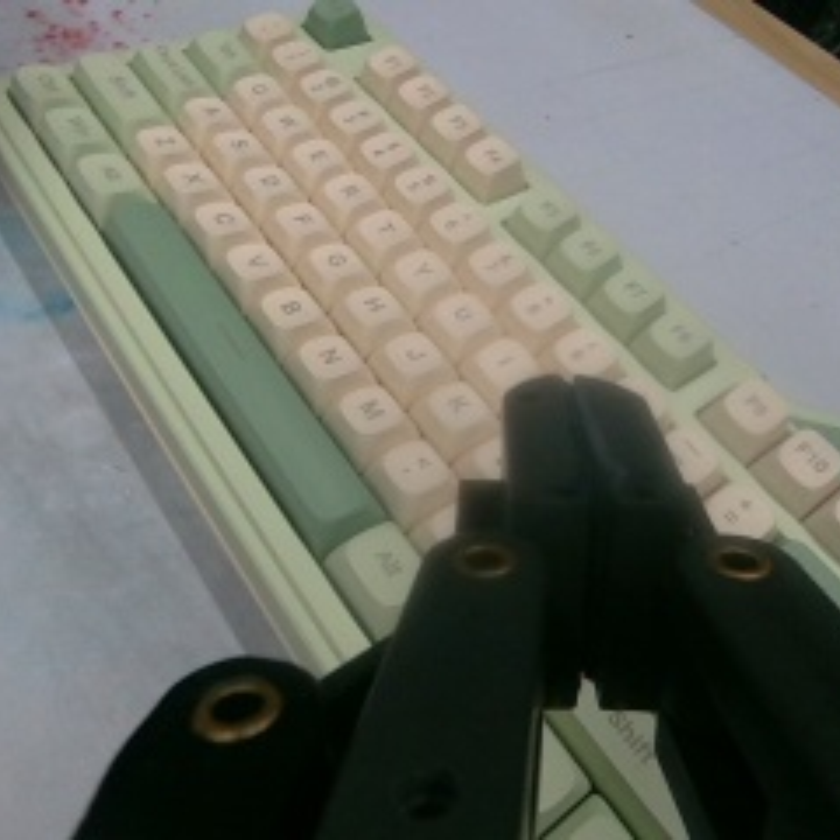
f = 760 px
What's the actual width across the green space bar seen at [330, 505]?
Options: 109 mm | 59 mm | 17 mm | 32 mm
17 mm
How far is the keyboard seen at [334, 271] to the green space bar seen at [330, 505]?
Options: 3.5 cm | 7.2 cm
7.2 cm
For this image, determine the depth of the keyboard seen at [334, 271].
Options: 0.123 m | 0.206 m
0.206 m
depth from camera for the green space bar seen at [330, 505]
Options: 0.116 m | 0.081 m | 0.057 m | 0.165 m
0.165 m
